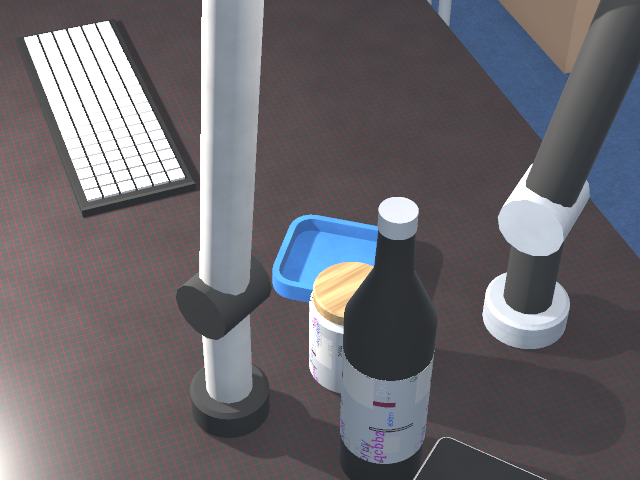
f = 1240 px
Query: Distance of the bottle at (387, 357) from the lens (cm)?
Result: about 98.3 cm
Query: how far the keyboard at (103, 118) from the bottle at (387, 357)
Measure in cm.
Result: about 62.3 cm
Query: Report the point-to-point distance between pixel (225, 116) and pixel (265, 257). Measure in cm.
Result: about 44.1 cm
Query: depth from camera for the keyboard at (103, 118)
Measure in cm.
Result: about 146.8 cm
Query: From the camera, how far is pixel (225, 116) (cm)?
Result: about 89.5 cm
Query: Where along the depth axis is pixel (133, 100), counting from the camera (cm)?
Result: about 149.5 cm
